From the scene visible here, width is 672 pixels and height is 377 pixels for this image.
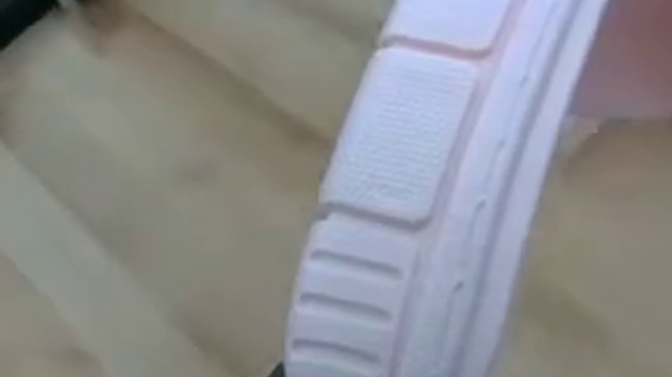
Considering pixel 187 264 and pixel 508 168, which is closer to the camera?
pixel 508 168

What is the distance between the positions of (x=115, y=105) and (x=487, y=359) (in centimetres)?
47.4

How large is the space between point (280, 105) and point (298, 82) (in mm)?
21

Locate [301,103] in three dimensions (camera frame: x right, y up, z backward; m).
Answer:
(-0.023, 0.053, -0.485)

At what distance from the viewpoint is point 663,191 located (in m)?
0.396

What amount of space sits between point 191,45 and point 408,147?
47.3 cm

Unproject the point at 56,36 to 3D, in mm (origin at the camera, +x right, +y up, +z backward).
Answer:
(-215, 116, -582)

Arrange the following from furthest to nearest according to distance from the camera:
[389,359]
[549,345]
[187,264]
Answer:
1. [187,264]
2. [549,345]
3. [389,359]

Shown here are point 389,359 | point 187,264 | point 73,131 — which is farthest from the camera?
point 73,131

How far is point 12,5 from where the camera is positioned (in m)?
0.580

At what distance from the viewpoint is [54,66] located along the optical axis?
563 millimetres

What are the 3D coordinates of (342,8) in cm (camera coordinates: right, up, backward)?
(0.4, 12.1, -52.6)

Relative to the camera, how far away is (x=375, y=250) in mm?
86

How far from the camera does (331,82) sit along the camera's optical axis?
0.489 meters

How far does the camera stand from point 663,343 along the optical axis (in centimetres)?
35.1

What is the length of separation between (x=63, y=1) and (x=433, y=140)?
1.866 ft

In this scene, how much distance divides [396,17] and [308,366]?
44mm

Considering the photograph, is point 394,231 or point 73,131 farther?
point 73,131

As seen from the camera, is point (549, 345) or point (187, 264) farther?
point (187, 264)

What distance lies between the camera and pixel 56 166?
0.502 metres

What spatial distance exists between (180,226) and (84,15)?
232mm

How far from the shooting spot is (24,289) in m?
0.450

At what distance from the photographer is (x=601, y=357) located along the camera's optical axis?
353 mm
